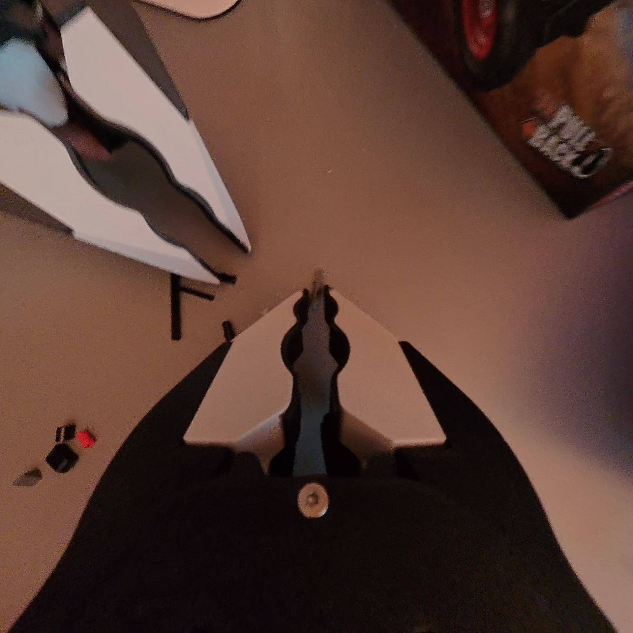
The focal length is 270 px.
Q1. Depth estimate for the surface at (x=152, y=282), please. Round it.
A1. 7 inches

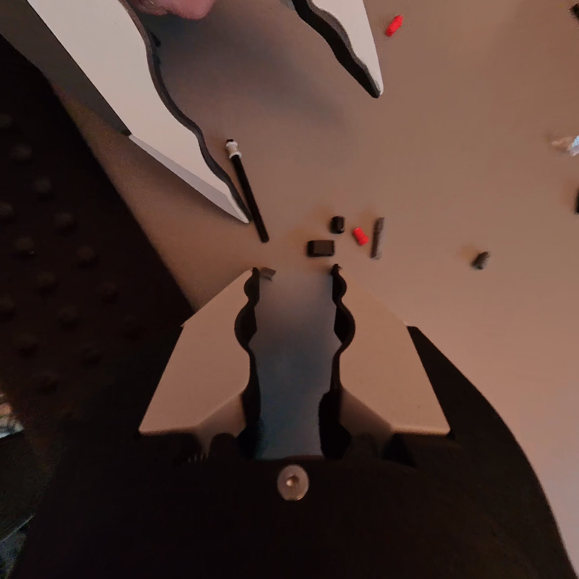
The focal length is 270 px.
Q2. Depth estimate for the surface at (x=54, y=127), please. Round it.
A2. 6 inches

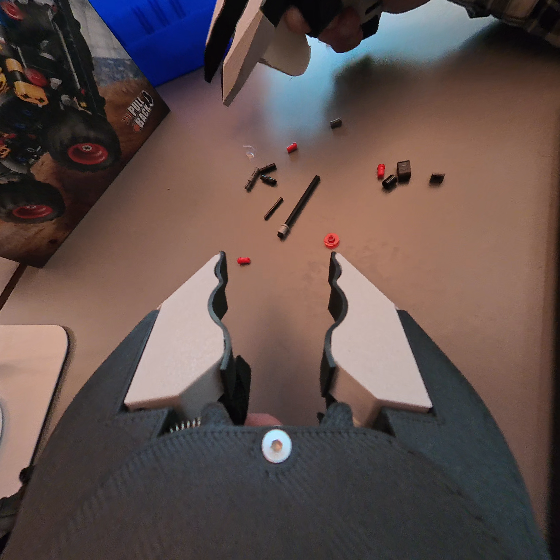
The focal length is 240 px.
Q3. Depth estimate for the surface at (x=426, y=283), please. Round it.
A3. 6 inches

